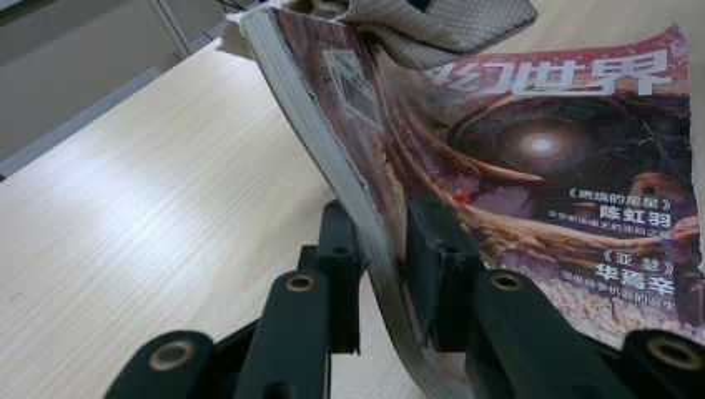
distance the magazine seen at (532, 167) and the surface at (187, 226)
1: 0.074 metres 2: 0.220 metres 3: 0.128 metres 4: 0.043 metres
2

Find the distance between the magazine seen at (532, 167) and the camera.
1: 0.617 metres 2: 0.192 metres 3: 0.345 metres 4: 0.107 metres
2

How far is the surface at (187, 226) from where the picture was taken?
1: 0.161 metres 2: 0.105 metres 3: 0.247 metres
3

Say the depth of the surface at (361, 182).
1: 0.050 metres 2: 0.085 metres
2

